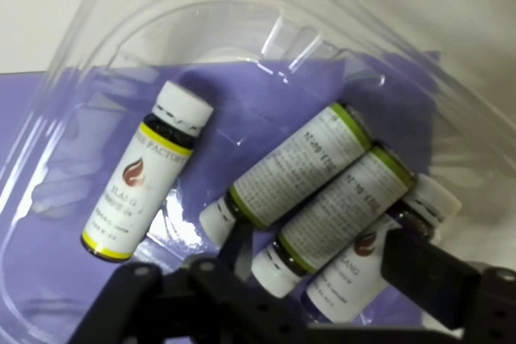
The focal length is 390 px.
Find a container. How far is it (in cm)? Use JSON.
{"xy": [273, 57], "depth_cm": 16.8}
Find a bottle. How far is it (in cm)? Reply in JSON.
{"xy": [158, 152], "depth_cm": 15.0}
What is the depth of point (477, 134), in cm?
17.6
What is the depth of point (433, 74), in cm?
17.0
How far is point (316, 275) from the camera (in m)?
0.176
